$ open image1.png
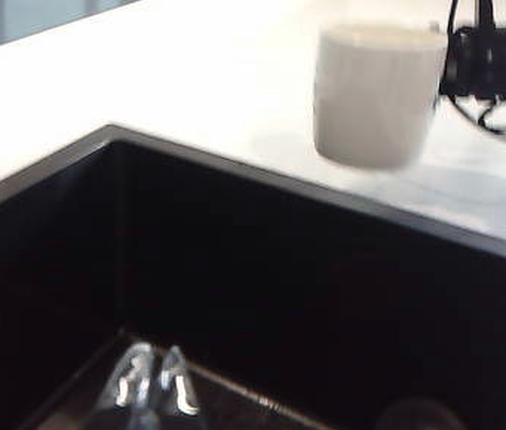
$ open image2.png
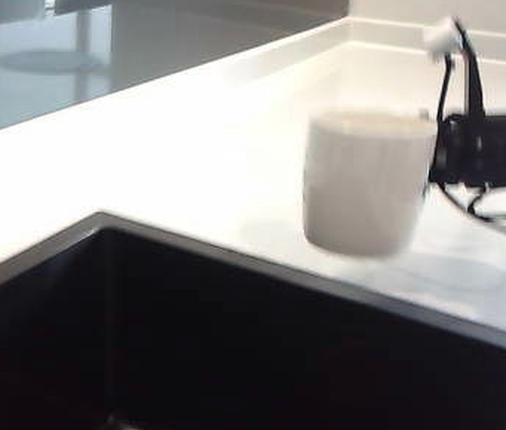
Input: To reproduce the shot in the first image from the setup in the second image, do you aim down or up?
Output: down
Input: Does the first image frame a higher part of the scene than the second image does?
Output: no
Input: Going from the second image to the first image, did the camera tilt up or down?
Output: down
